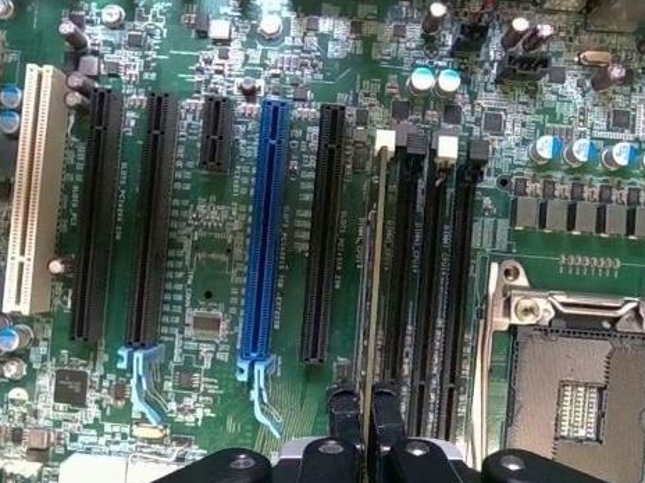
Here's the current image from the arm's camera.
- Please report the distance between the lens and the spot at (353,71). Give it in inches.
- It's 7.9 inches away.
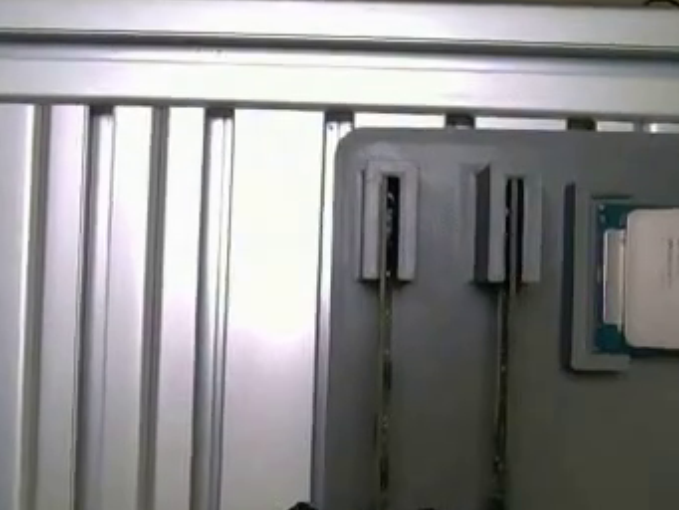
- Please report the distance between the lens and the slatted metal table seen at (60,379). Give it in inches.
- It's 10.1 inches away.
